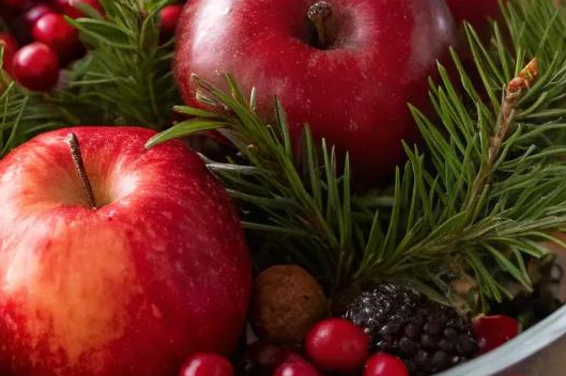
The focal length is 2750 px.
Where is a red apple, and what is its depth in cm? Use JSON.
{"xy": [97, 267], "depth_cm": 67.3}
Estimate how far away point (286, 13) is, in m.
0.714
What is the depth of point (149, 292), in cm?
67.1
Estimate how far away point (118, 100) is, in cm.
74.6
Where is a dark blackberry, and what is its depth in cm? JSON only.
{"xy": [413, 328], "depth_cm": 67.2}
